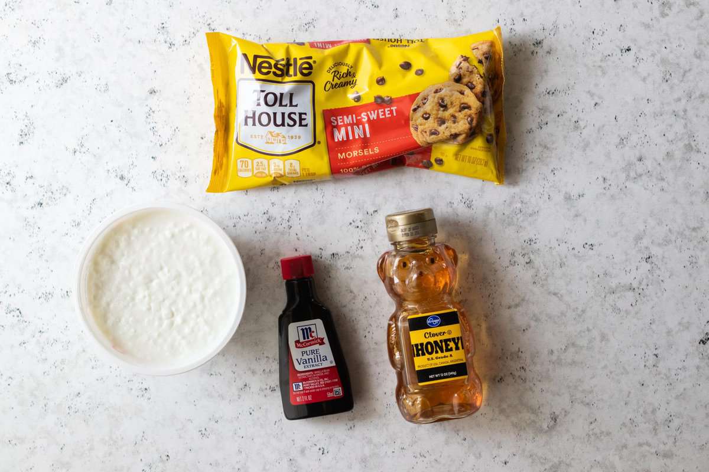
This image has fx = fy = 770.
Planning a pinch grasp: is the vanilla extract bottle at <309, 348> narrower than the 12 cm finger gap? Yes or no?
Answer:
yes
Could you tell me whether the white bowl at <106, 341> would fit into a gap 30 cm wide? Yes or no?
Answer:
yes
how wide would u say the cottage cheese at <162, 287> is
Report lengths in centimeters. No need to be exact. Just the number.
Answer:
11
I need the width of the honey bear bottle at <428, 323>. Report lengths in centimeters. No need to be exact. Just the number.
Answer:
6
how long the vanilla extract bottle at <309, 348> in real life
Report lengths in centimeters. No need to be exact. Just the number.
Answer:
12
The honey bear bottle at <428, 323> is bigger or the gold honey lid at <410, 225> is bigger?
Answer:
honey bear bottle
